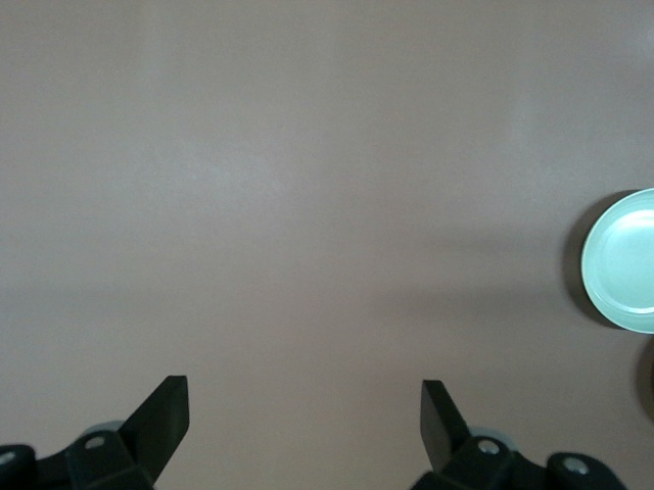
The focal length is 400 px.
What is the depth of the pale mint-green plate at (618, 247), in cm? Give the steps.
True size ≈ 16.8 cm
Edges: (617, 202), (617, 324)
Apparent size = 324 - 202 = 122 px
Depth = focal length × true size / apparent size = 400 × 16.8 / 122 = 55.1 cm
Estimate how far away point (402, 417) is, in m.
0.592
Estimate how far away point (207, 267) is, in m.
0.583
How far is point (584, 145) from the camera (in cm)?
53.8
